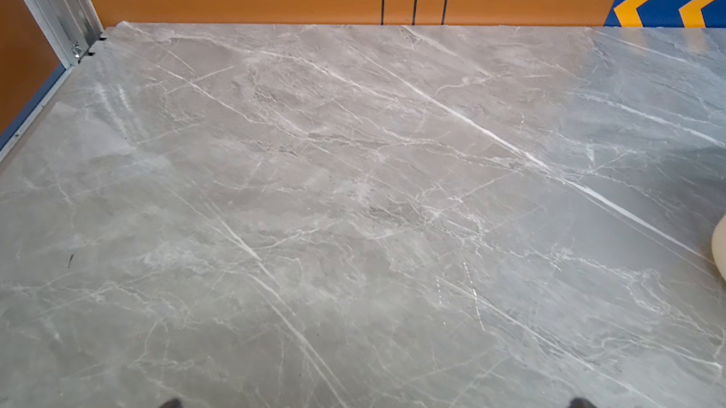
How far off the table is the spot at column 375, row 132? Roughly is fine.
0 centimeters.
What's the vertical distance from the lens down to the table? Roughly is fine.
20 centimeters.
